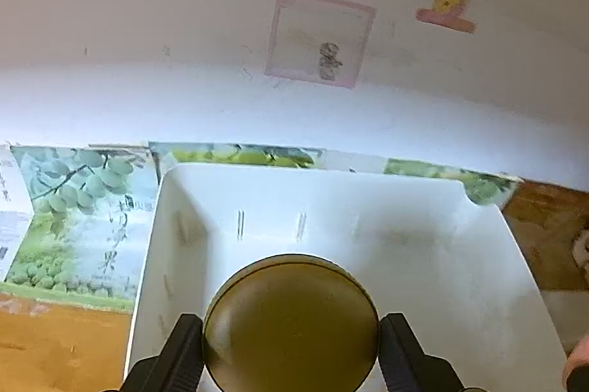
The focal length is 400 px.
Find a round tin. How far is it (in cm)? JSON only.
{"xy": [291, 336], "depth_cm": 10.0}
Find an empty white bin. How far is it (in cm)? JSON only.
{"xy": [513, 299], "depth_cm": 31.0}
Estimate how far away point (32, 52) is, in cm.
25.6
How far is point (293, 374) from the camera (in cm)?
10.1
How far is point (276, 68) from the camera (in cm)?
28.8
